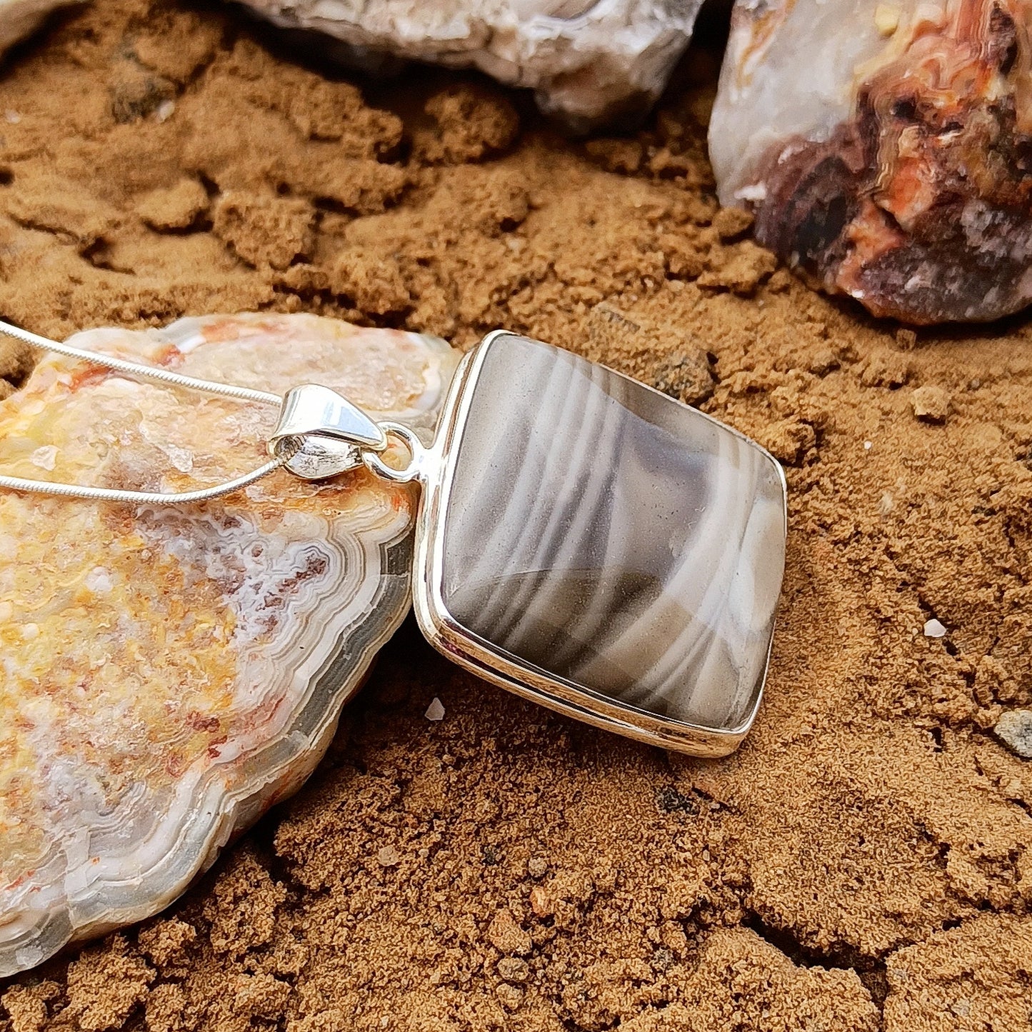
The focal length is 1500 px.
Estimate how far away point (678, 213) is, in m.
0.140
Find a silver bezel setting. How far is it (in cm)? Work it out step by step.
Location: (503, 661)
Opposite edges: (422, 457), (691, 755)
Span in pixels = sqrt((691 - 422)^2 + (755 - 457)^2) = 401 px
True span ≈ 3.1 cm
Distance from the camera = focal length * true span / span in pixels = 1500 * 3.1 / 401 = 11.6 cm
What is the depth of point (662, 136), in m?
0.145
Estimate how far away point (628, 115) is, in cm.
14.2
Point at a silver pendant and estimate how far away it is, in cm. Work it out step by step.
Location: (588, 542)
Opposite edges: (303, 389), (762, 674)
Span in pixels = sqrt((762 - 303)^2 + (674 - 389)^2) = 540 px
True span ≈ 4.1 cm
Distance from the camera = focal length * true span / span in pixels = 1500 * 4.1 / 540 = 11.4 cm
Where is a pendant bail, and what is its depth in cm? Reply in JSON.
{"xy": [323, 433], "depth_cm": 11.3}
